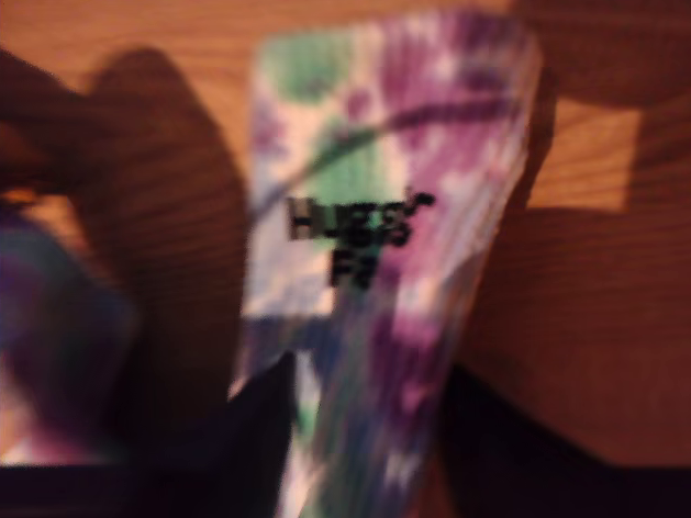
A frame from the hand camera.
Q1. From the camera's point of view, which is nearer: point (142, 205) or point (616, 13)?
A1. Of point (142, 205) and point (616, 13), the shallower in depth is point (616, 13).

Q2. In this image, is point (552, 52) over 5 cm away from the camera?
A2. yes

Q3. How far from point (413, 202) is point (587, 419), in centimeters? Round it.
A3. The estimated distance from point (413, 202) to point (587, 419) is 7 cm.

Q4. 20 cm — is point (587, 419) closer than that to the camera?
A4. yes

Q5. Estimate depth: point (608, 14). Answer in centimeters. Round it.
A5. Looking through the camera, point (608, 14) is about 13 cm away.

